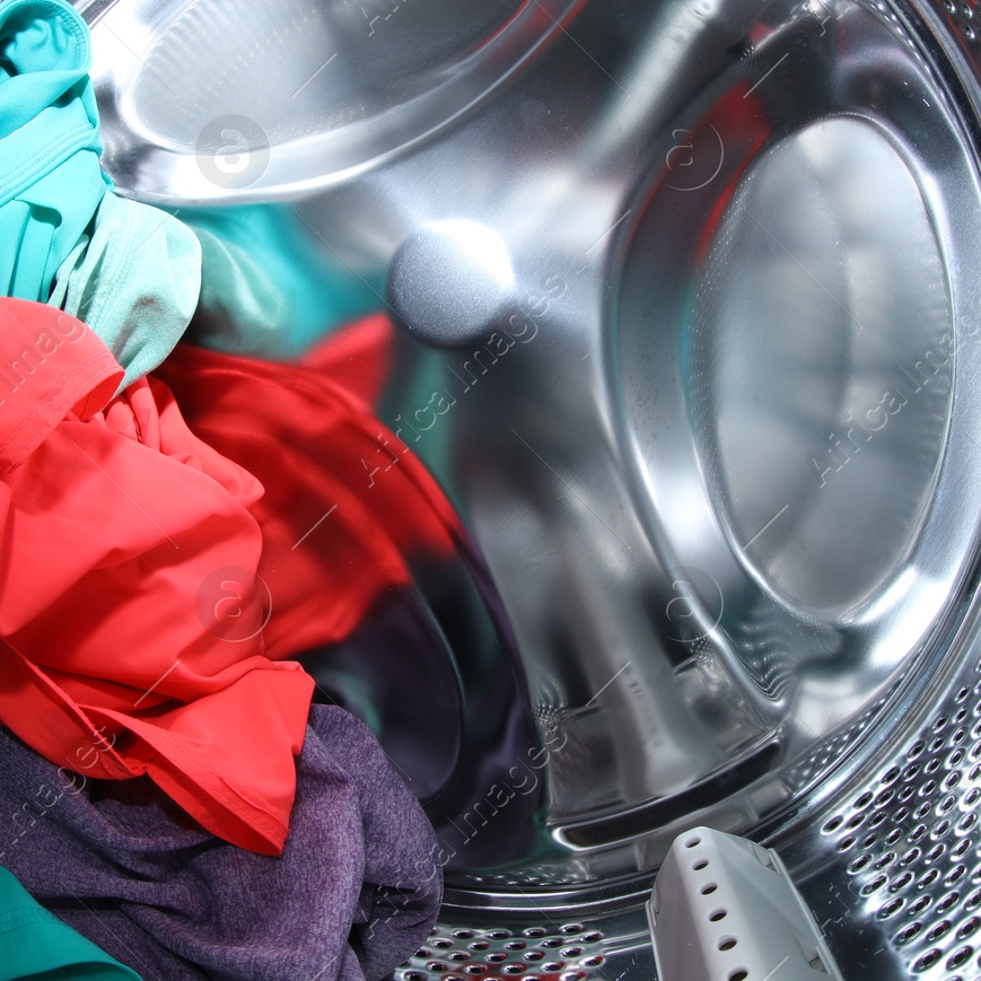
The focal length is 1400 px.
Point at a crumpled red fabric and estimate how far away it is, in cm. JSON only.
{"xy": [146, 537], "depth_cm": 44.2}
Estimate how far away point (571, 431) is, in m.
0.546
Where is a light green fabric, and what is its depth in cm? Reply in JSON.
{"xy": [133, 282], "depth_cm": 48.5}
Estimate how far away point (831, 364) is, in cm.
55.4
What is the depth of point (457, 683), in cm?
54.0
